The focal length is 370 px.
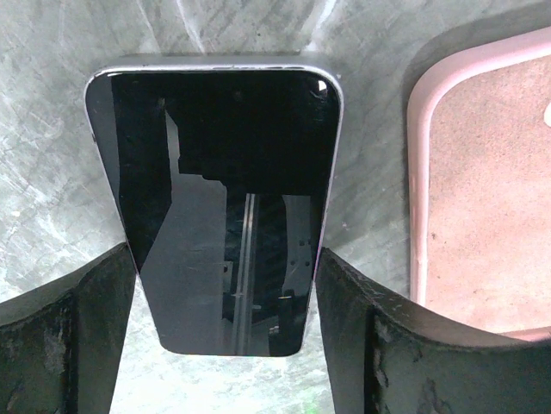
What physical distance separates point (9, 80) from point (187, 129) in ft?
0.178

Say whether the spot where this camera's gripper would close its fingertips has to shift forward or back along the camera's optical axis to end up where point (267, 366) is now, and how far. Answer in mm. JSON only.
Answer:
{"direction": "forward", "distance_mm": 61}

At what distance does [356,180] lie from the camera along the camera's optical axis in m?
0.130

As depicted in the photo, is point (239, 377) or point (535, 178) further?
point (239, 377)

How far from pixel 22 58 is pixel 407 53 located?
0.348ft

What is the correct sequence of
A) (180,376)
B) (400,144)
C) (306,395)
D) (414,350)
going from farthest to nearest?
(306,395) > (180,376) > (400,144) > (414,350)

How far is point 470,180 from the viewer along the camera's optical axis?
0.435 ft

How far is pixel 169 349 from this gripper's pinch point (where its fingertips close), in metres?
0.069

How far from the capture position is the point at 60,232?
0.455 feet

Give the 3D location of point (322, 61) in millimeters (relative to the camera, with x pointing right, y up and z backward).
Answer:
(12, 39, -102)

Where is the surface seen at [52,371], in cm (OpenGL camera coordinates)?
(-4.8, -3.6, -7.6)

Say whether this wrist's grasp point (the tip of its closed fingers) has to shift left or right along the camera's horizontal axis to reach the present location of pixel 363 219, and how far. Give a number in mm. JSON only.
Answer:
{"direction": "right", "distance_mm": 52}

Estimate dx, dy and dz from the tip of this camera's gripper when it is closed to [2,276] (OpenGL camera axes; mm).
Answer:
(-102, -12, -5)

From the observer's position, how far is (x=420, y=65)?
10.6cm

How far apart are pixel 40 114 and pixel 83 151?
0.054 ft

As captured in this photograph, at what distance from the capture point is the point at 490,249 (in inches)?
6.10

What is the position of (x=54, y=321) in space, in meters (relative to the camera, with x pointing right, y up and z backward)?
(-0.048, -0.025, -0.077)

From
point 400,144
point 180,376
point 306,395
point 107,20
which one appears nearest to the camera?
point 107,20

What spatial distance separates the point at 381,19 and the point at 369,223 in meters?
0.071

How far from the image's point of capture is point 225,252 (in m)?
0.135

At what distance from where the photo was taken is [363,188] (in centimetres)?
13.3

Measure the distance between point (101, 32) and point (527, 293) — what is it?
0.645 ft

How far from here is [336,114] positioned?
101mm

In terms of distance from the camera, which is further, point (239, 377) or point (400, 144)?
point (239, 377)

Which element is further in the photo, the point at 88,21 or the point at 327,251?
the point at 327,251

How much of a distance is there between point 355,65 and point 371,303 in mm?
64

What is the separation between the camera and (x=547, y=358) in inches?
1.71
